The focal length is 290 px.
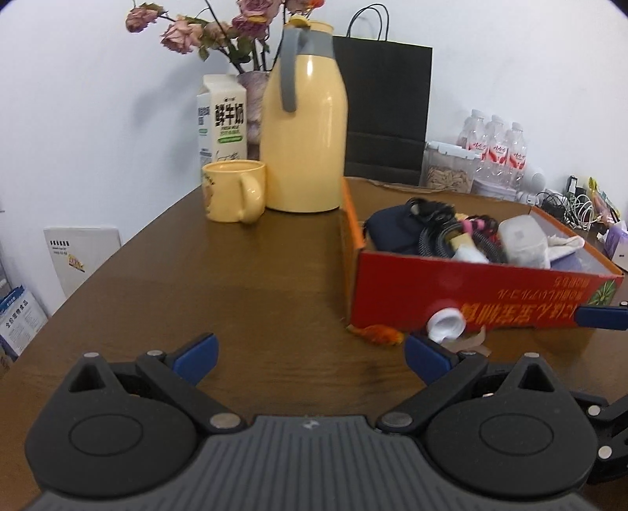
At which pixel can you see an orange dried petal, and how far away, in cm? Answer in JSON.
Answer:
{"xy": [377, 334], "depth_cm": 21.1}

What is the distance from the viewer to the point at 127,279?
0.271 metres

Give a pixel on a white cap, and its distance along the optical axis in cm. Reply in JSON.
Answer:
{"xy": [446, 324], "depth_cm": 20.7}

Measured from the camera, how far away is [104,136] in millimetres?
623

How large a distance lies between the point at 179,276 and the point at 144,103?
0.602m

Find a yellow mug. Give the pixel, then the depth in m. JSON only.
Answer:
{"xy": [234, 191], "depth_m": 0.383}

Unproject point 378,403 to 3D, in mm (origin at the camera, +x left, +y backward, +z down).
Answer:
(-42, -167, 89)

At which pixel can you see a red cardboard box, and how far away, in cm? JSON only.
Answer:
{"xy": [471, 291], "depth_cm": 19.8}

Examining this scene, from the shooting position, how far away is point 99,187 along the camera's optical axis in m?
0.695

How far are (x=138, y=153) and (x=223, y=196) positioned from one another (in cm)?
47.8

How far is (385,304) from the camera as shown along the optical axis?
0.208 meters

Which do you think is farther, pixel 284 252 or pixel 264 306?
pixel 284 252

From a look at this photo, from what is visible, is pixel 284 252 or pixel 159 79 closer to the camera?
pixel 284 252

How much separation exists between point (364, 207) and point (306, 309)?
0.209 metres

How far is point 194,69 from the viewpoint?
0.553m

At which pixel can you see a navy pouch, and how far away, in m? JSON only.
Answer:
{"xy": [393, 232], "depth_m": 0.276}

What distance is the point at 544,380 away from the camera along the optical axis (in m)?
0.065

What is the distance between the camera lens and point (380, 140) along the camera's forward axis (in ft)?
1.729

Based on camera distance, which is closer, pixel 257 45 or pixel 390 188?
pixel 390 188

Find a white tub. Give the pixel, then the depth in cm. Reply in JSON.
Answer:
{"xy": [524, 240], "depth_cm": 20.7}

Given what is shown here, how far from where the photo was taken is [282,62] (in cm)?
31.6

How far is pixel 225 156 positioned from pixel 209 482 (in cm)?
52.5

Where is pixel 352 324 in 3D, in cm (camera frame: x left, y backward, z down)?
(-3.1, -22.1, 4.7)
